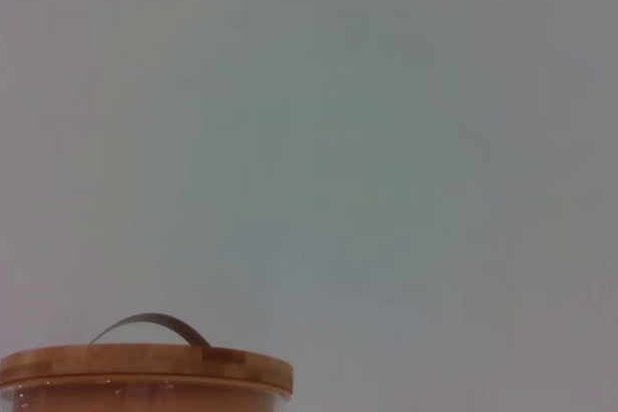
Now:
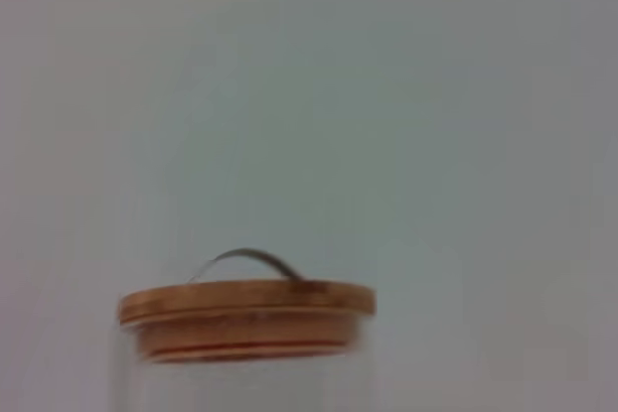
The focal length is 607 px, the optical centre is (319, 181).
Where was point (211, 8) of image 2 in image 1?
[149, 59]
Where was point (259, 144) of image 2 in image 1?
[183, 202]
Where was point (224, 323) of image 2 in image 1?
[121, 393]
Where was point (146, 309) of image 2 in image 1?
[30, 371]
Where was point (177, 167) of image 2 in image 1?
[90, 220]
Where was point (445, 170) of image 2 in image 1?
[375, 245]
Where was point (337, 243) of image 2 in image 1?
[257, 315]
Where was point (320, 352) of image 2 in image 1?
out of view
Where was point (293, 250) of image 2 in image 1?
[208, 319]
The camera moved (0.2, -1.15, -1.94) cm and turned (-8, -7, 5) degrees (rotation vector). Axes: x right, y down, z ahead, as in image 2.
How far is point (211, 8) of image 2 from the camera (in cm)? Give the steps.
Same point in image 1: (149, 59)
Lens distortion: small
With the camera's turn undone = (149, 59) rotated by (8, 7, -5) degrees = (208, -15)
Parallax in y = -15 - 8 = -23 px
Pixels from centre = -15 - 181 = -196 px
Depth = (focal length · move down - pixels from centre · move ahead) / parallax = (607 · (-1.15) - (-196) · (-1.94)) / (-23) = (-698.05 - 380.24) / (-23) = -1078.29 / (-23) = 46.9 cm
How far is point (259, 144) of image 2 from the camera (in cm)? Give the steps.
Same point in image 1: (183, 202)
Lens distortion: small
With the camera's turn undone = (183, 202) rotated by (8, 7, -5) degrees = (257, 126)
Parallax in y = 126 - 144 = -18 px
Pixels from centre = 126 - 181 = -55 px
Depth = (focal length · move down - pixels from centre · move ahead) / parallax = (607 · (-1.15) - (-55) · (-1.94)) / (-18) = (-698.05 - 106.7) / (-18) = -804.75 / (-18) = 44.7 cm
